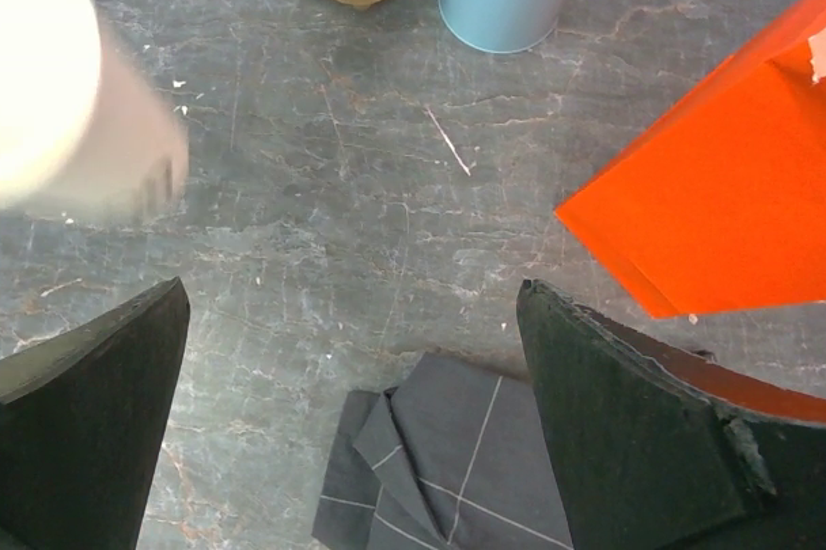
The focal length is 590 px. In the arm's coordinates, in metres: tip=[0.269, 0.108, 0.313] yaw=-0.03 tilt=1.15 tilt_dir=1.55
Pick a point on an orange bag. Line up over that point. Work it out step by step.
Orange bag: pixel (757, 207)
Where the gripper would land: (365, 353)
Error right in the image ≈ 0.188 m
Error up in the image ≈ 0.059 m
Image right, in the arm's axes = (cos(yaw), sin(yaw)) = (cos(-0.03), sin(-0.03)) = (1.000, -0.030)
Image up, in the arm's axes = (-sin(yaw), cos(yaw)) = (0.030, 1.000)
Move = error right × image right + error up × image up = 0.188 × (1.000, -0.030) + 0.059 × (0.030, 1.000) = (0.190, 0.053) m
Goal = tip + move = (0.269, 0.108) + (0.190, 0.053) = (0.459, 0.161) m
Distance to move = √(0.190² + 0.053²) = 0.197 m
Lined up already (within 0.02 m)? 0.197 ≥ 0.02, so no
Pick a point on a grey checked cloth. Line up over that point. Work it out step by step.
Grey checked cloth: pixel (438, 475)
Where the gripper would land: (365, 353)
Error right in the image ≈ 0.046 m
Error up in the image ≈ -0.080 m
Image right, in the arm's axes = (cos(yaw), sin(yaw)) = (cos(-0.03), sin(-0.03)) = (1.000, -0.030)
Image up, in the arm's axes = (-sin(yaw), cos(yaw)) = (0.030, 1.000)
Move = error right × image right + error up × image up = 0.046 × (1.000, -0.030) + (-0.080) × (0.030, 1.000) = (0.044, -0.081) m
Goal = tip + move = (0.269, 0.108) + (0.044, -0.081) = (0.313, 0.027) m
Distance to move = √(0.044² + (-0.081)²) = 0.092 m
Lined up already (within 0.02 m)? 0.092 ≥ 0.02, so no
